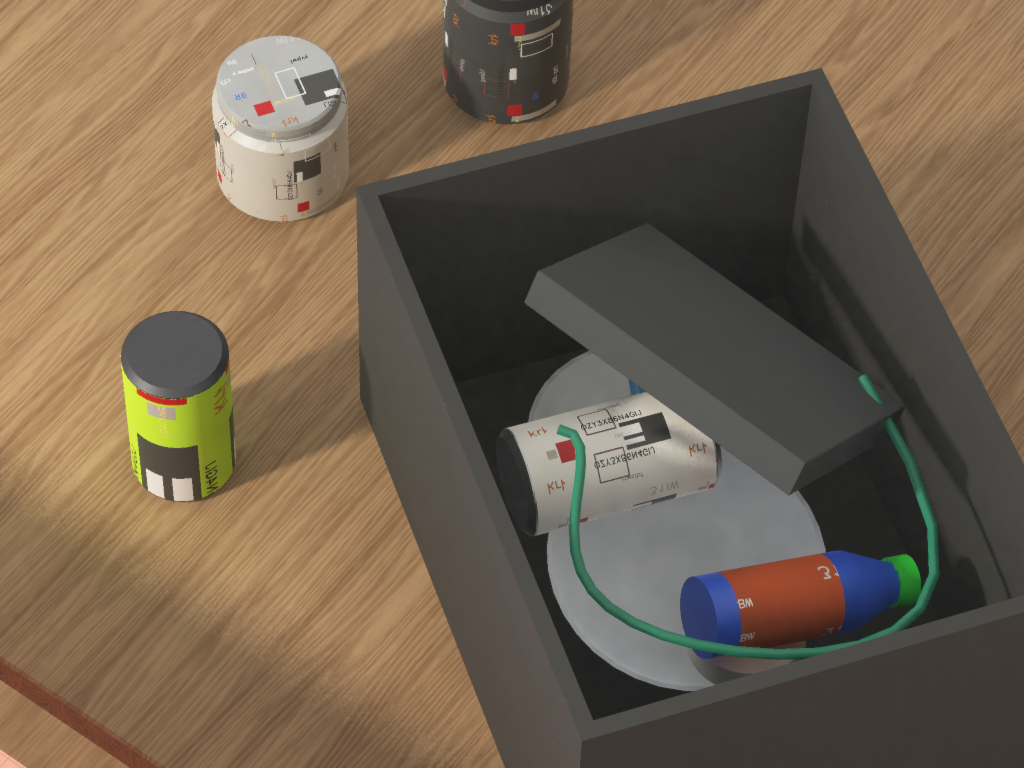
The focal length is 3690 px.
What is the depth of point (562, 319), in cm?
217.4
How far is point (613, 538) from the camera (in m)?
2.25
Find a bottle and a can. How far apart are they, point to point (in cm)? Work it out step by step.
Bottle: pixel (795, 599), depth ≈ 213.2 cm
Can: pixel (179, 405), depth ≈ 224.5 cm
Offset across the image ≈ 38.2 cm
Depth offset = 224.5 - 213.2 = 11.3 cm
Straight-line distance = √(offset across the image² + depth offset²) = √(38.2² + 11.3²) = 39.8 cm
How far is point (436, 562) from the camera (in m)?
2.27
